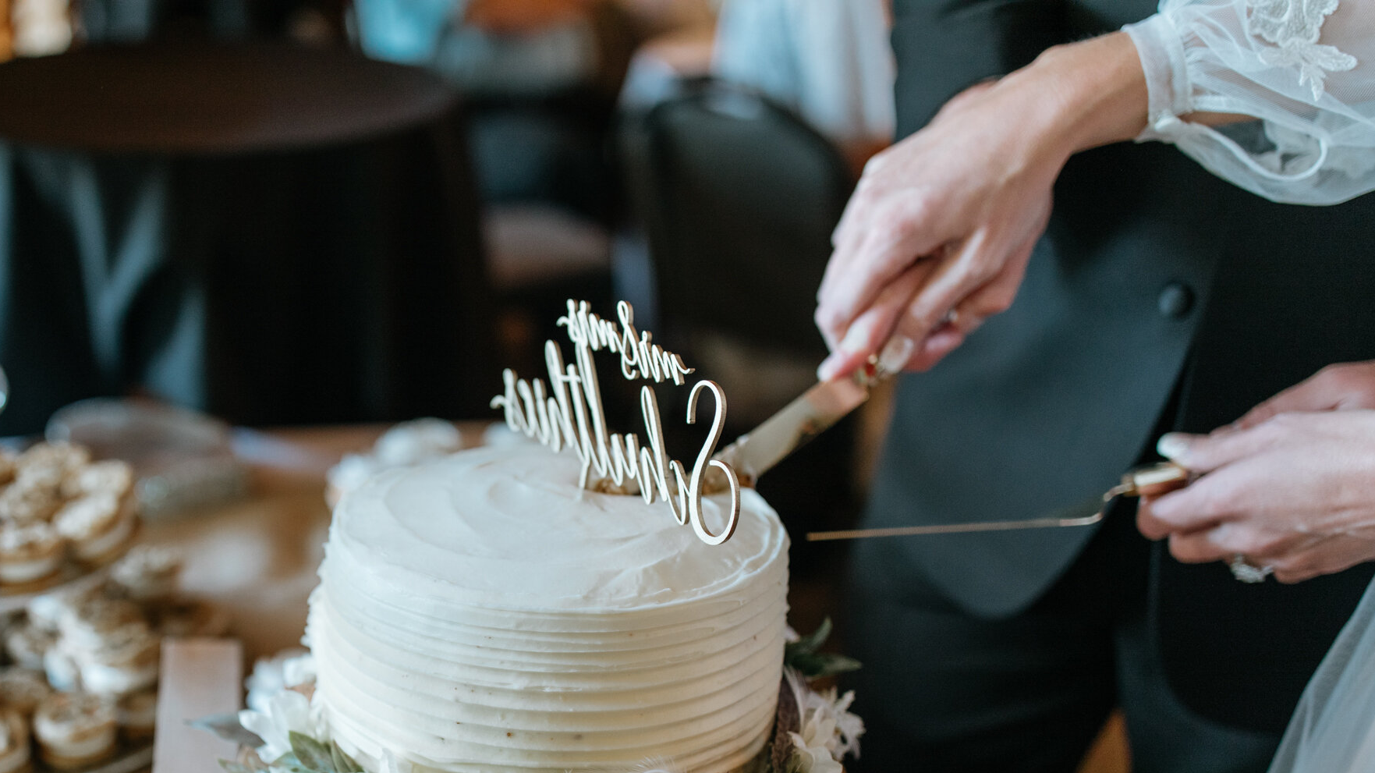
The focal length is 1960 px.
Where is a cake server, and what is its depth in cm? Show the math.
Pixel: (1061, 521)
Opposite edges: (807, 540), (1188, 480)
Size in pixels = sqrt((1188 - 807)^2 + (540 - 480)^2) = 386 px
Physical size: about 22.6 cm
Depth = focal length * physical size / size in pixels = 1960 * 22.6 / 386 = 114.8 cm
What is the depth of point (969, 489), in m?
1.384
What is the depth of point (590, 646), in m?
0.965
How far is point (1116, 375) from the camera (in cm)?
127.5
